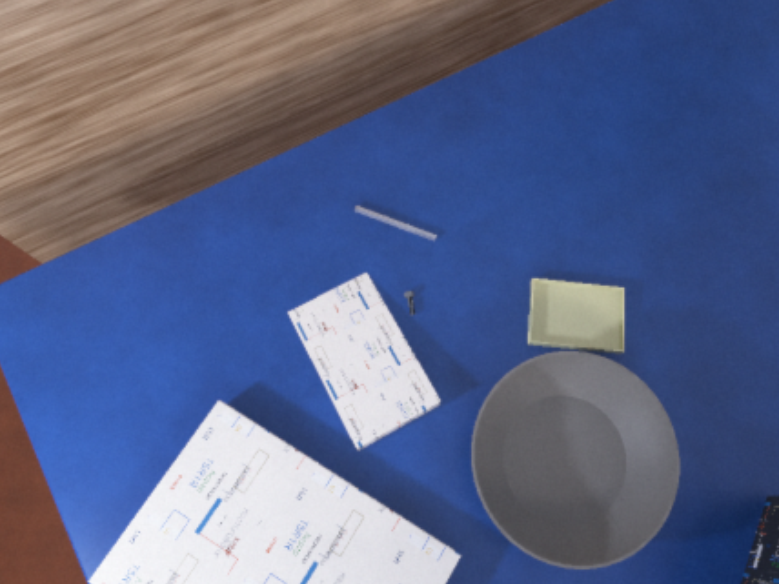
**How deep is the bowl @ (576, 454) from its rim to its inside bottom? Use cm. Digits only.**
4.1

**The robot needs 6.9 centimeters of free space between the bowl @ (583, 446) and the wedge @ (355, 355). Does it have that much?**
no

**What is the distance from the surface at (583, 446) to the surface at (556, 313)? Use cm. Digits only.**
11.8

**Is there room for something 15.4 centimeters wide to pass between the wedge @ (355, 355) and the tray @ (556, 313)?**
no

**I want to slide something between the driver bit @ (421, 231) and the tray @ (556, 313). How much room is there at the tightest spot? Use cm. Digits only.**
9.5

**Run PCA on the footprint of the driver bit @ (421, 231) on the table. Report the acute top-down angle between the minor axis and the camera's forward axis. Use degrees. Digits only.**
22

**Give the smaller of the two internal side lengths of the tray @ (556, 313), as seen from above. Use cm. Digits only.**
5.6

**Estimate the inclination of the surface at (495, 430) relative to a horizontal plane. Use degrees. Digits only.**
43

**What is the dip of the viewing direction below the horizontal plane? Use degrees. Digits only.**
73

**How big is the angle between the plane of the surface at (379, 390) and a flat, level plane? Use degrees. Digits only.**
9

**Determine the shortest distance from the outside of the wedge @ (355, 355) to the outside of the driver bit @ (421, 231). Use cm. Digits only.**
5.0

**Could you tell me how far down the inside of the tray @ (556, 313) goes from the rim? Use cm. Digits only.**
0.8

